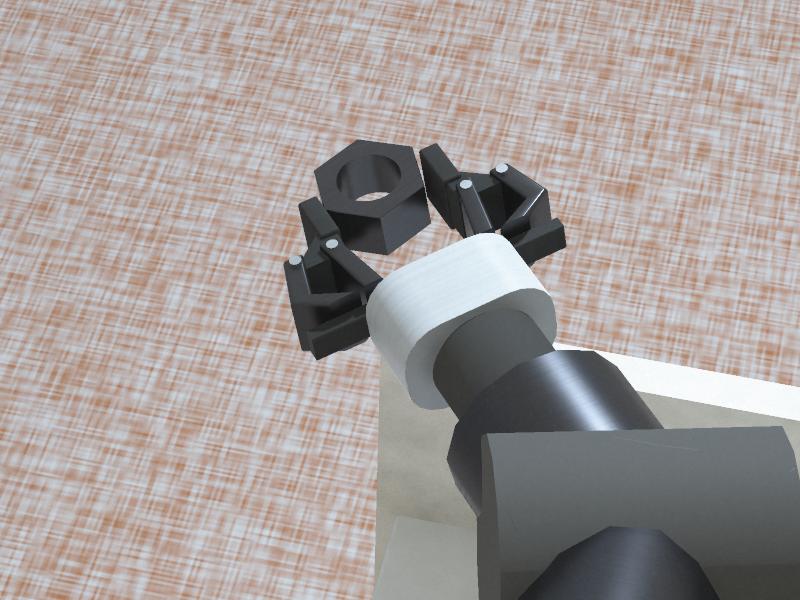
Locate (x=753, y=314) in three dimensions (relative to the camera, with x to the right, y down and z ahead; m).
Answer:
(0.299, 0.012, 2.293)

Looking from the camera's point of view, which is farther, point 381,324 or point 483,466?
point 381,324

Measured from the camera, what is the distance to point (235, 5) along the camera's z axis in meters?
2.554

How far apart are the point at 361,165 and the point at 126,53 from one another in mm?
1502

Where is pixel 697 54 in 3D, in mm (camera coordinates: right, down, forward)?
(276, -228, 2521)

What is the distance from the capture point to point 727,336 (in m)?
2.275

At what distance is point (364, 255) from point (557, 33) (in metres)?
0.345

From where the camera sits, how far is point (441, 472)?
4.247 feet

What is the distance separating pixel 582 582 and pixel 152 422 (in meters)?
1.390

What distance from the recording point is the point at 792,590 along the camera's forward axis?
853 millimetres

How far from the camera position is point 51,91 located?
246.5cm

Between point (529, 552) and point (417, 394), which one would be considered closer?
point (529, 552)

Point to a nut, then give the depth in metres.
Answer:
(368, 176), 1.036 metres

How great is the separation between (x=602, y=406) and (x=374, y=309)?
108 mm

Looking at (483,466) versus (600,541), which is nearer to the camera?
(600,541)

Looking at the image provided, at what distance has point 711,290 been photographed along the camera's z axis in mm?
2312

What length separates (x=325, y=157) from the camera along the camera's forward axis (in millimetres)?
2414

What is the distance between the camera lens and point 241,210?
2.365 meters
